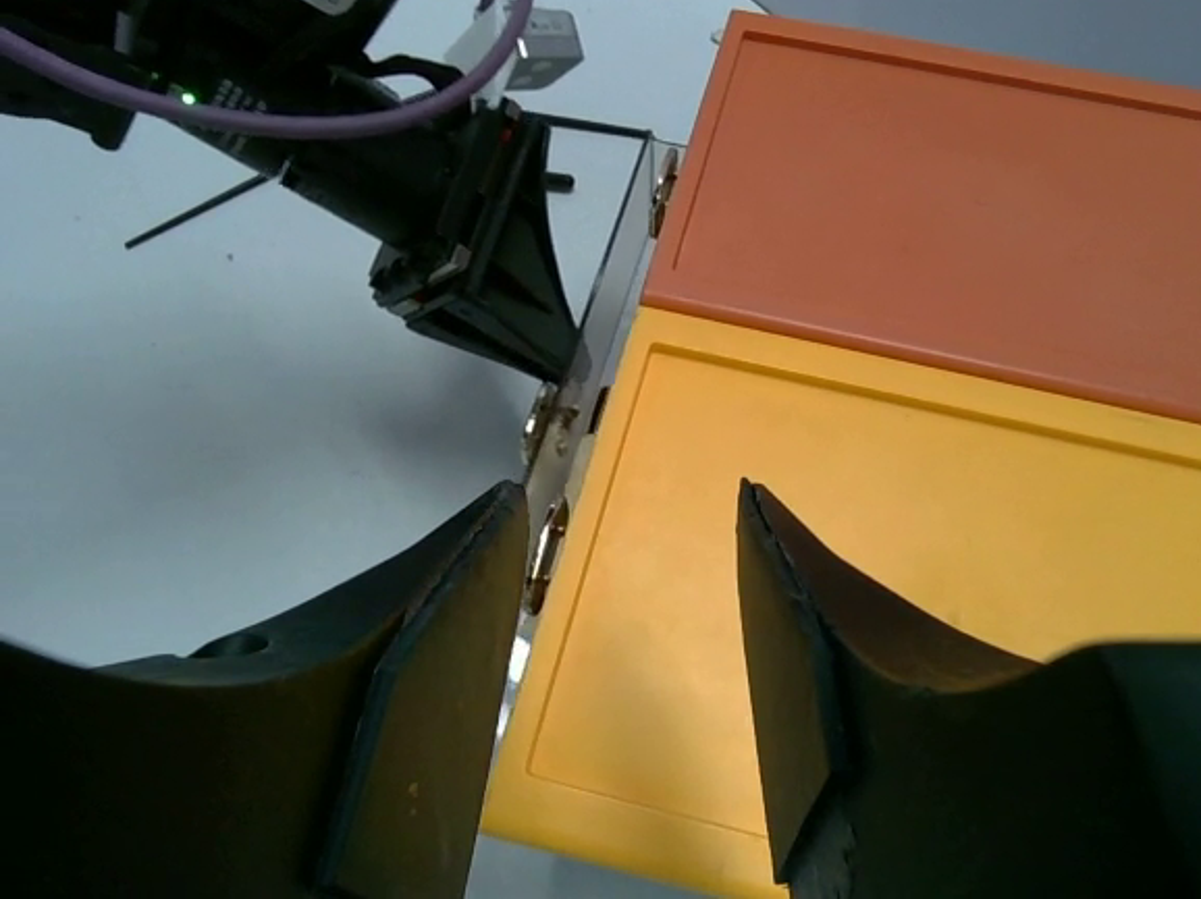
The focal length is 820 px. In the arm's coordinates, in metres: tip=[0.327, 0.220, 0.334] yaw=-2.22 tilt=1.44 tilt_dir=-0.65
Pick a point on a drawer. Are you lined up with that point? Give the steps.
Drawer: at (1019, 223)
Spot straight below the gripper: (625, 636)
Error right in the picture ≈ 0.140 m
Error up in the picture ≈ 0.154 m
Picture right, in the arm's axes = (cos(yaw), sin(yaw)) = (cos(-2.22), sin(-2.22)) = (-0.605, -0.797)
Picture up, in the arm's axes = (-sin(yaw), cos(yaw)) = (0.797, -0.605)
Move = error right · picture right + error up · picture up = 0.140 · (-0.605, -0.797) + 0.154 · (0.797, -0.605) = (0.038, -0.205) m
Goal = tip + move = (0.327, 0.220) + (0.038, -0.205) = (0.365, 0.015) m
Distance to move = √(0.038² + (-0.205)²) = 0.208 m
Lined up (within 0.02 m)? 0.208 ≥ 0.02, so no
